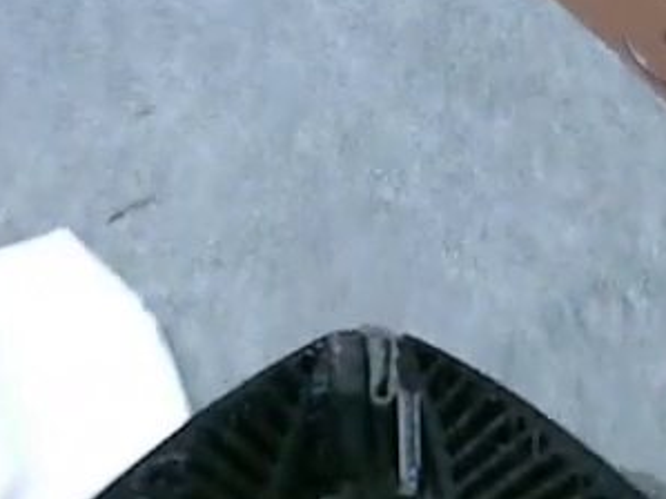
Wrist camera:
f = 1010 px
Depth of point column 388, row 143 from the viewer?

approx. 42.7 cm

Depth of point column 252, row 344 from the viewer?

approx. 38.4 cm

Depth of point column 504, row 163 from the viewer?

approx. 43.0 cm

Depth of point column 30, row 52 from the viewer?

approx. 42.5 cm

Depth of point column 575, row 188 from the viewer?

approx. 42.8 cm

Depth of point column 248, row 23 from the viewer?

approx. 44.4 cm

